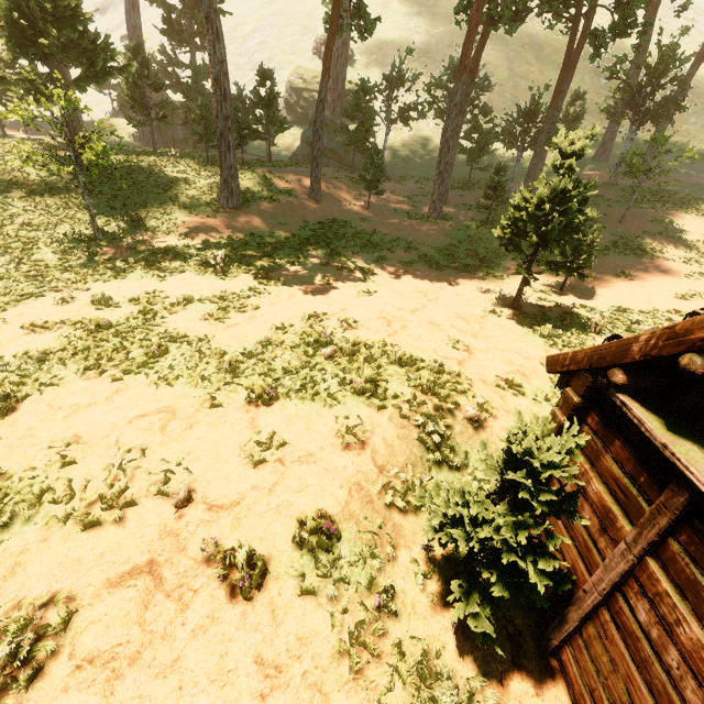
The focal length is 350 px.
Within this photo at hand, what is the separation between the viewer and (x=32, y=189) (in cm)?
1741

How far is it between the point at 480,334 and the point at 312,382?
635 cm

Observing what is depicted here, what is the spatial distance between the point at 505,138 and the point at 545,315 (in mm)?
23351

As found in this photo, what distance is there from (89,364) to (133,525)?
15.0 feet

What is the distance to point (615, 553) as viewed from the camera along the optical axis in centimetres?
407

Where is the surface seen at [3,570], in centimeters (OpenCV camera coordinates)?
(-475, 298, 480)

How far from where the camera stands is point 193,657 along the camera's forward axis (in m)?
4.36

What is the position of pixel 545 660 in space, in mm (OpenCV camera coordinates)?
(2781, 4444, 5070)

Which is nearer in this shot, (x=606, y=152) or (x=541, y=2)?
(x=541, y=2)

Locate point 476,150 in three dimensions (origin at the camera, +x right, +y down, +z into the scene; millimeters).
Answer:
(9931, -16056, 28000)

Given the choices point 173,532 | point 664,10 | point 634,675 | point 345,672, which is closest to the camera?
point 634,675

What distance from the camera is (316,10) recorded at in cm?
5575

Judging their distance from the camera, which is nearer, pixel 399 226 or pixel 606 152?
pixel 399 226

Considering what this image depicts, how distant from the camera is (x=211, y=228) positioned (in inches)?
682

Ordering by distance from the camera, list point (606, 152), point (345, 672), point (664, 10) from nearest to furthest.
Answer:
1. point (345, 672)
2. point (606, 152)
3. point (664, 10)

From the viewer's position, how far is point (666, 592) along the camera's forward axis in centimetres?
350

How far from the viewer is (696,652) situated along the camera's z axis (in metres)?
3.16

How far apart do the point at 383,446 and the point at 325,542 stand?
2158 millimetres

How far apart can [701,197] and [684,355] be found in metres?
35.7

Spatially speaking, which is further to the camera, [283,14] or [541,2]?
[283,14]

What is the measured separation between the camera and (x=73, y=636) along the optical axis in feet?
14.4

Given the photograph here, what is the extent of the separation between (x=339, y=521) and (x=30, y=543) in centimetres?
448

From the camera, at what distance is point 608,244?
21.7 metres
